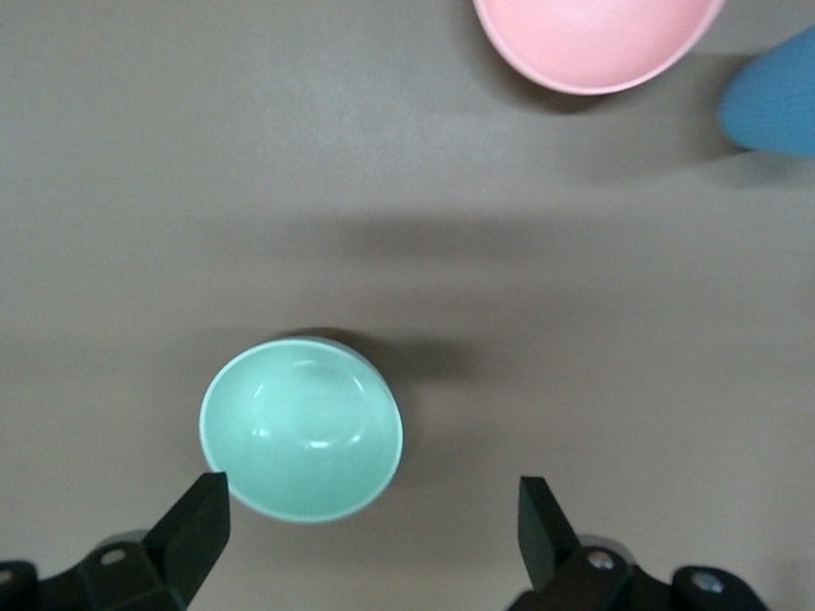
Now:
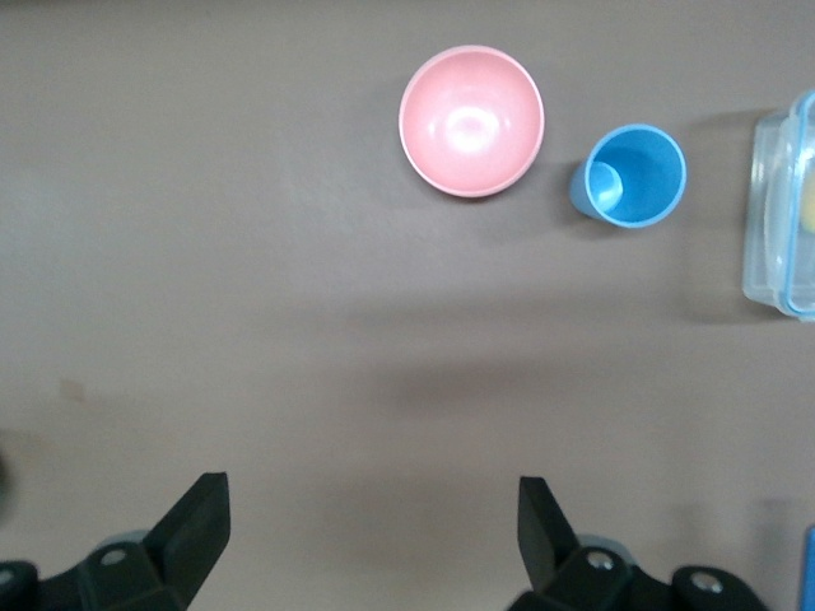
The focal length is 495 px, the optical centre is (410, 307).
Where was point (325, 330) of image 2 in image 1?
[312, 298]
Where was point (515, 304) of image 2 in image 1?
[606, 278]
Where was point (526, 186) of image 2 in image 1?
[653, 90]
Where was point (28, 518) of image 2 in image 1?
out of view
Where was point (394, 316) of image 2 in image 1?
[420, 283]
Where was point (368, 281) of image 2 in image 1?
[384, 227]
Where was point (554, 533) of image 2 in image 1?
on the gripper
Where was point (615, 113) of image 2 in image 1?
out of view
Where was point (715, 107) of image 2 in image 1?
out of view
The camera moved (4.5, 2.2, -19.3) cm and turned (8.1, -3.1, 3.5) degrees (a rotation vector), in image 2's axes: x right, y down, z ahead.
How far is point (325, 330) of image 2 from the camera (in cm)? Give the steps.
Same point in image 1: (312, 298)
Lens distortion: small
Without the rotation = (312, 298) rotated by (-8.1, 3.1, -3.5) degrees = (341, 373)
Disparity in y = 373 - 330 = 43 px
Pixels from centre = 373 - 307 = 66 px
Depth = (focal length × move down - pixels from centre × move ahead) / disparity = (495 × 2.2 - 66 × (-19.3)) / 43 = (1089 - (-1273.8)) / 43 = 2362.8 / 43 = 54.9 cm
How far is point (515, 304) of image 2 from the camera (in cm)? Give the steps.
Same point in image 1: (606, 278)
Lens distortion: small
Without the rotation = (606, 278) rotated by (-8.1, 3.1, -3.5) degrees = (638, 335)
Disparity in x = 638 - 515 = 123 px
Pixels from centre = 638 - 410 = 228 px
Depth = (focal length × move right - pixels from centre × move ahead) / disparity = (495 × 4.5 - 228 × (-19.3)) / 123 = (2227.5 - (-4400.4)) / 123 = 6627.9 / 123 = 53.9 cm
